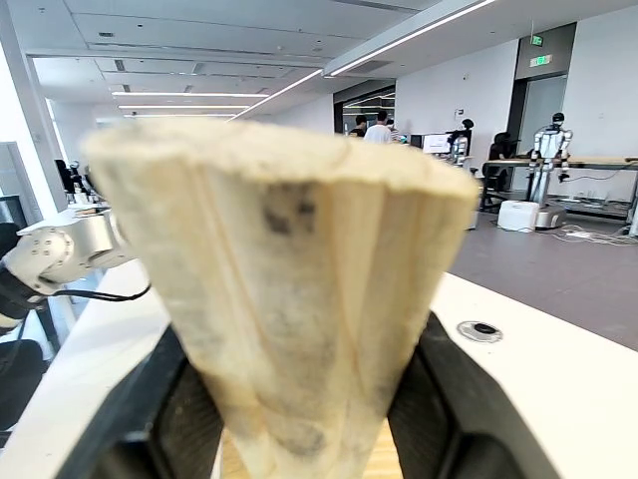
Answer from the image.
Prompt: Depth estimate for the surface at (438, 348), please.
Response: 6.2 cm

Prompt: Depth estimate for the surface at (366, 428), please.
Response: 7.3 cm

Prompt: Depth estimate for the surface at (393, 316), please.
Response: 5.7 cm

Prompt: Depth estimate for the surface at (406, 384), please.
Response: 6.6 cm

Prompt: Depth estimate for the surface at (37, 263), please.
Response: 30.9 cm

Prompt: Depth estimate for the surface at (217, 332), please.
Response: 5.7 cm

